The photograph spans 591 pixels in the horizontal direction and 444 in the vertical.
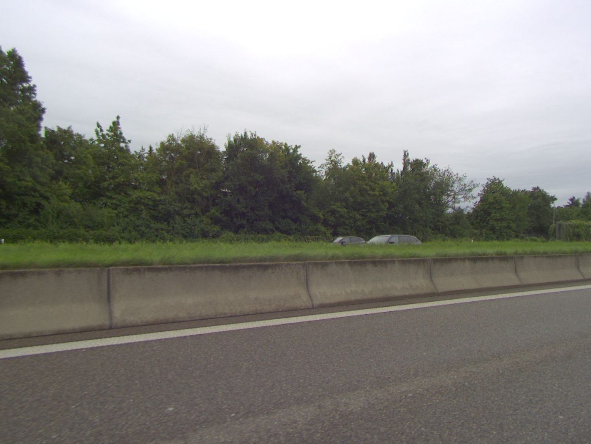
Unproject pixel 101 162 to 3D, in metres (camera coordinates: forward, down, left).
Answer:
(39.49, -5.75, 19.35)

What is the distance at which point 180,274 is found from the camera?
6276 millimetres

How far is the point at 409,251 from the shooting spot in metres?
9.59

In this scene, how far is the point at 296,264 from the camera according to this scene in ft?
25.1

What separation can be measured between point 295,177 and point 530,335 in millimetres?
40830

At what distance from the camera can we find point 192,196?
4111 centimetres

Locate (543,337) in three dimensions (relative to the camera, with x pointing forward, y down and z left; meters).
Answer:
(6.04, 1.55, -3.45)

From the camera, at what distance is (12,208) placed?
2932 centimetres

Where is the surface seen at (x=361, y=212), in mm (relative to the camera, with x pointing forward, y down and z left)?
(51373, -1152, -8049)

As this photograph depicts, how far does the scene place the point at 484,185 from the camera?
74.9 m

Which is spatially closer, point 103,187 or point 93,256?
point 93,256

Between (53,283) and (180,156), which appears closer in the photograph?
(53,283)

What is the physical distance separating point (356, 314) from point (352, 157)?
1888 inches

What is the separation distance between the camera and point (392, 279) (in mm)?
8982

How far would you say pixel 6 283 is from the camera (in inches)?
194

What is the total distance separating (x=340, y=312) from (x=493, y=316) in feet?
8.45

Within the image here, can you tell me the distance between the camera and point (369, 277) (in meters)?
8.59

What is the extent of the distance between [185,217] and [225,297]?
33.7 m

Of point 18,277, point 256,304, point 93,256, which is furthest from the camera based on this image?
point 256,304

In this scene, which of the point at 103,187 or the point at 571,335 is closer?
the point at 571,335

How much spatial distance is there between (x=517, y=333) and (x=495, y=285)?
5.05 m

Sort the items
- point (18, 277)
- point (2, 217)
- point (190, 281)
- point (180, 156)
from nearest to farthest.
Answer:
point (18, 277) → point (190, 281) → point (2, 217) → point (180, 156)

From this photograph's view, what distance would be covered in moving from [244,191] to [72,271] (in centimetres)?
3615
